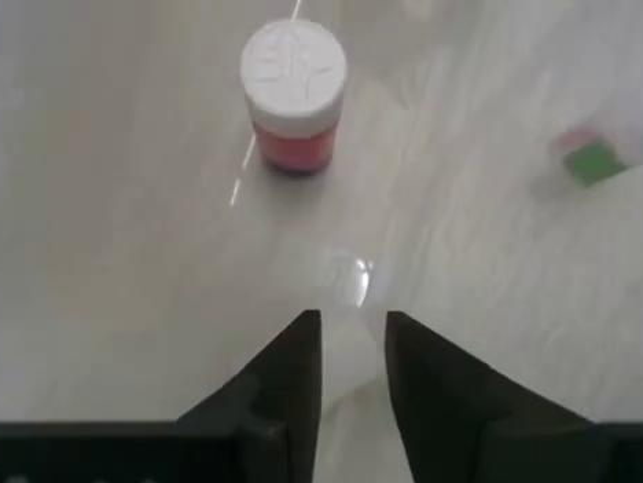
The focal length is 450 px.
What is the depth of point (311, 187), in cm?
23.1
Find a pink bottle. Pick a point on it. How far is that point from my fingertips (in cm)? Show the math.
Where the fingertips would meet: at (355, 329), depth ≈ 11.0 cm
Pink bottle: at (293, 95), depth ≈ 15.0 cm
Forward = object depth - fingertip depth = 15.0 - 11.0 = 4.0 cm
Right of the fingertips ≈ -1.7 cm
Down from the fingertips ≈ -7.2 cm
Straight-line distance = √(forward² + right² + down²) = √(4.0² + (-1.7)² + (-7.2)²) = 8.4 cm
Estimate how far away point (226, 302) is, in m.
0.223
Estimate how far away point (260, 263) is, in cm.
22.6
